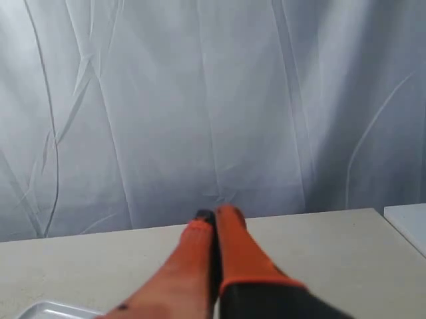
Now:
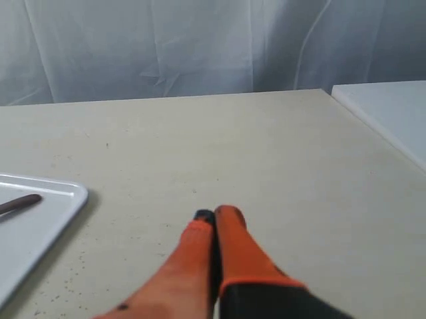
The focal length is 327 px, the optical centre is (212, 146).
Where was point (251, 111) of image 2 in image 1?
[304, 236]
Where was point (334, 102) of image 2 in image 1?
[387, 224]
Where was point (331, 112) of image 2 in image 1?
[383, 238]
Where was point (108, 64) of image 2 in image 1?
[176, 188]
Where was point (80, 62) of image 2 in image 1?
[153, 188]
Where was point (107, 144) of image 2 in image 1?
hidden
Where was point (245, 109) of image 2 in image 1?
[298, 233]
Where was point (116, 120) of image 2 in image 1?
hidden
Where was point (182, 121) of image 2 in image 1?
hidden
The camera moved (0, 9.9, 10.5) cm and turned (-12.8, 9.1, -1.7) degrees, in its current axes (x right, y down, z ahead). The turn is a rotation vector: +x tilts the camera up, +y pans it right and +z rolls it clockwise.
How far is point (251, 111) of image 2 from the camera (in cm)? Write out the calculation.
Same point in image 1: (304, 236)
Lens distortion: small
Without the rotation = (304, 236) rotated by (12.8, -9.1, 1.7) degrees = (246, 161)
Disparity in y = 161 - 111 = 50 px
Pixels from centre = 161 - 146 = 15 px
Depth = (focal length * move down - pixels from centre * move ahead) / disparity = (327 * 9.9 - 15 * 10.5) / 50 = (3237.3 - 157.5) / 50 = 3079.8 / 50 = 61.6 cm
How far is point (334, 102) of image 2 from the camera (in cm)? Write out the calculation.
Same point in image 1: (387, 224)
Lens distortion: small
Without the rotation = (387, 224) rotated by (12.8, -9.1, 1.7) degrees = (320, 151)
Disparity in y = 151 - 102 = 49 px
Pixels from centre = 151 - 146 = 5 px
Depth = (focal length * move down - pixels from centre * move ahead) / disparity = (327 * 9.9 - 5 * 10.5) / 49 = (3237.3 - 52.5) / 49 = 3184.8 / 49 = 65.0 cm
